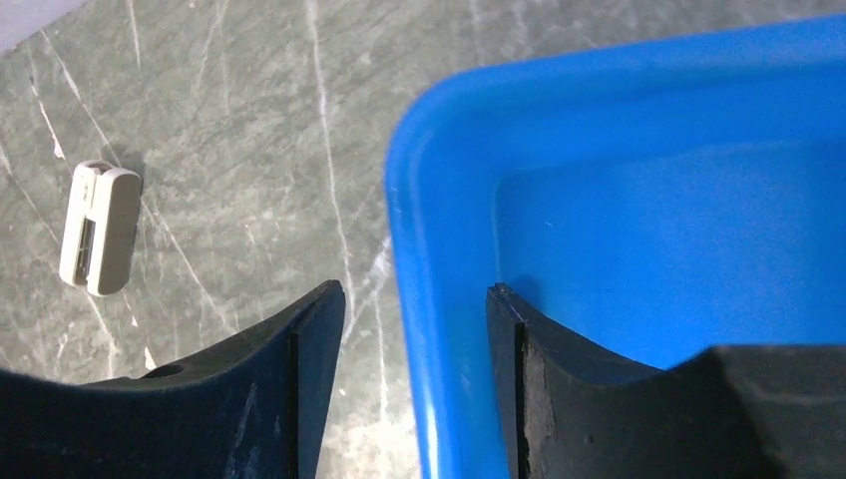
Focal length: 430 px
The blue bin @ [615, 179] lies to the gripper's right.
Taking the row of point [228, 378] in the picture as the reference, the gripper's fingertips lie above it.
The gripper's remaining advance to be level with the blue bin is 123mm.
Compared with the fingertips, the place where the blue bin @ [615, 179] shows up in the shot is higher.
